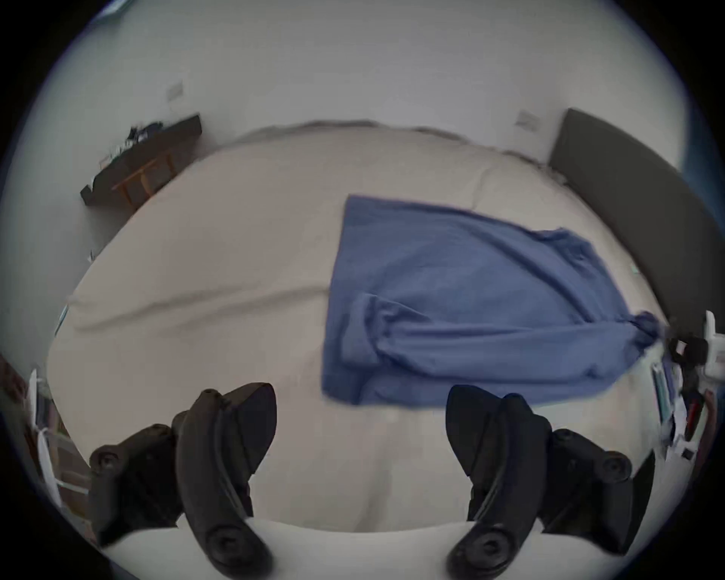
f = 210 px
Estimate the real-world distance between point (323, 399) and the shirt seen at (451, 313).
About 0.163 m.

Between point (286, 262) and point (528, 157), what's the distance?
I'd say 1.527 m.

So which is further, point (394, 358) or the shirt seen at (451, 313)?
The shirt seen at (451, 313), by depth.

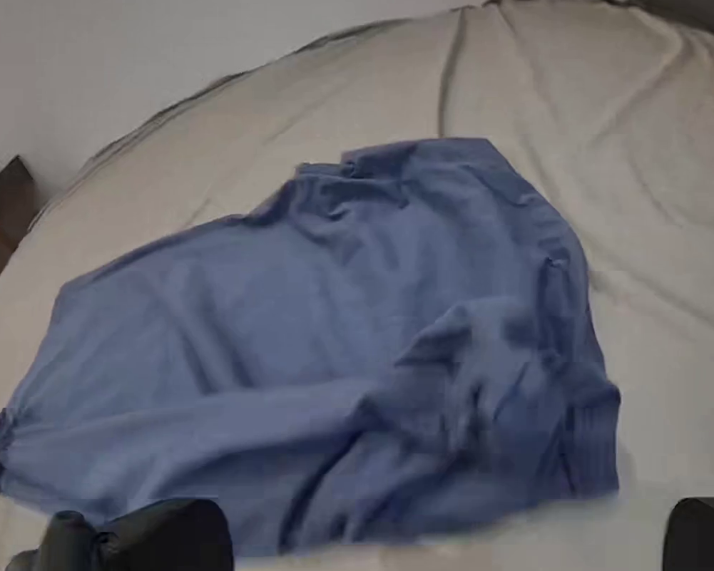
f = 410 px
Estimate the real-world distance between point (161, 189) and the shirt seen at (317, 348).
About 0.562 m.

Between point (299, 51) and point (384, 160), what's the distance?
I'd say 1.043 m.

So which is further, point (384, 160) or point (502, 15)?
Point (502, 15), by depth.

